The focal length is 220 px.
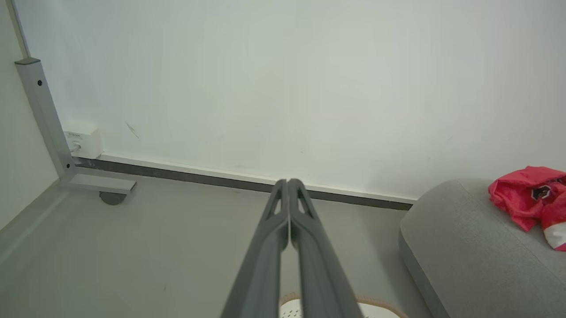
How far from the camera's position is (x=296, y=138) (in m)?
0.71

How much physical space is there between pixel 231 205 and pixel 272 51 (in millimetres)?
496

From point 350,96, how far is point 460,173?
0.59 metres

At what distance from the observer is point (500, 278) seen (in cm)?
39.3

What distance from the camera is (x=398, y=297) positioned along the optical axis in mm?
606

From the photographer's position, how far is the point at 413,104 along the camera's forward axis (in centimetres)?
66.9

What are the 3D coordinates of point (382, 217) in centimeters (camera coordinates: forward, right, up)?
(87.1, 40.3, -19.9)

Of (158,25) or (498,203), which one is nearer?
(498,203)

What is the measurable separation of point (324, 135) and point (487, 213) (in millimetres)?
458

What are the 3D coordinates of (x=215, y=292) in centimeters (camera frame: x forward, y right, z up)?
(50.9, -16.2, -29.5)

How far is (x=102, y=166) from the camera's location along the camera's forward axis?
2.309 ft

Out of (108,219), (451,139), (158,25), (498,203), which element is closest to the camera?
(498,203)

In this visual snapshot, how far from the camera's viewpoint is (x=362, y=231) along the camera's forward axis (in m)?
0.78

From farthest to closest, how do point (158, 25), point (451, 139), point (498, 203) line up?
point (451, 139)
point (158, 25)
point (498, 203)

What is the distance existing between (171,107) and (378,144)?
0.68 meters

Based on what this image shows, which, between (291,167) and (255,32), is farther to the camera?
(291,167)

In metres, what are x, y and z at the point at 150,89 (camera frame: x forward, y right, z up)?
(0.598, -0.374, 0.225)

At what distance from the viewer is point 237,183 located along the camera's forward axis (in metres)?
0.80

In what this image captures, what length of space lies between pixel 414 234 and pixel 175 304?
64.5cm

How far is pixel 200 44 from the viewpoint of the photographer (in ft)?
1.78

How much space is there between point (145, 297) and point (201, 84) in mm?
548

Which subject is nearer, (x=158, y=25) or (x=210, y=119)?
(x=158, y=25)

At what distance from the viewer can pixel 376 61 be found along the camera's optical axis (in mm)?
591
